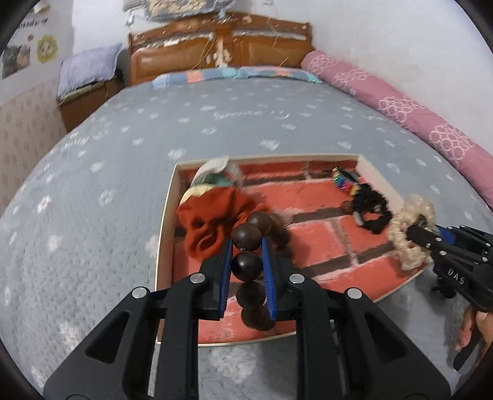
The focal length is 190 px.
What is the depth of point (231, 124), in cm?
47.3
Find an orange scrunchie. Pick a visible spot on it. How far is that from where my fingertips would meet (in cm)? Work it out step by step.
Where the fingertips would meet: pixel (246, 245), depth ~ 13.1 cm
Orange scrunchie: pixel (209, 217), depth ~ 16.5 cm
Ahead = object depth - fingertip depth = 16.5 - 13.1 = 3.4 cm
Right of the fingertips ~ -3.2 cm
Down from the fingertips ~ -1.6 cm
Total distance = sqrt(ahead**2 + right**2 + down**2) = sqrt(3.4**2 + (-3.2)**2 + (-1.6)**2) = 4.9 cm
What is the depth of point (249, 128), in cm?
45.2
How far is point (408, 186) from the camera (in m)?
0.30
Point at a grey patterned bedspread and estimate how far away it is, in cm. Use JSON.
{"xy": [101, 210], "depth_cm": 23.7}
